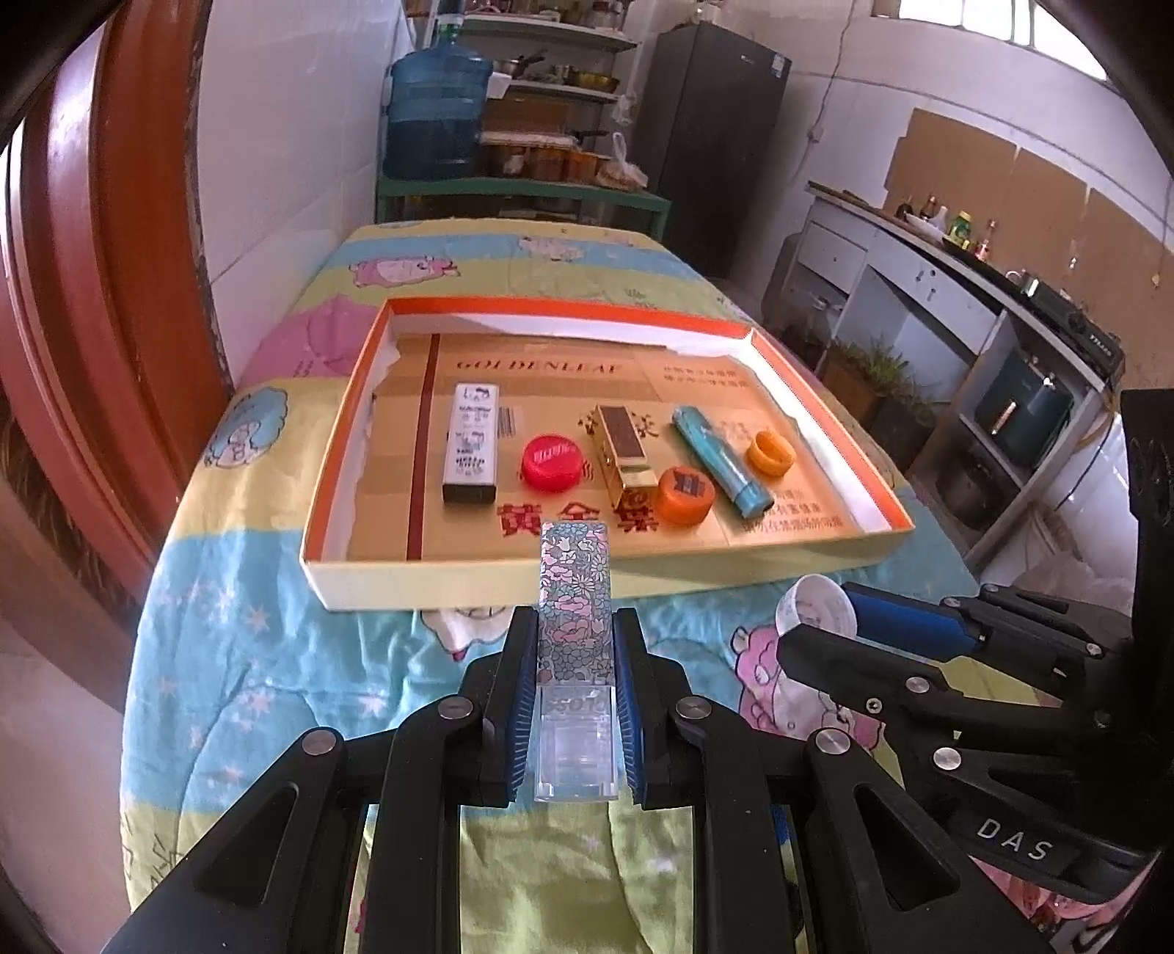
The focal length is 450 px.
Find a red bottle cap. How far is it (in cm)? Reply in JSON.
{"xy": [552, 461], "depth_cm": 21.6}
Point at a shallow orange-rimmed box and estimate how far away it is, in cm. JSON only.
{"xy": [413, 577], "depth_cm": 14.6}
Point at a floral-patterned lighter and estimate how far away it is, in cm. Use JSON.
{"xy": [577, 664], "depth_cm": 11.2}
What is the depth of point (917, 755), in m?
0.069
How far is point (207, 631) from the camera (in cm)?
13.4
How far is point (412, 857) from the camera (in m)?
0.043
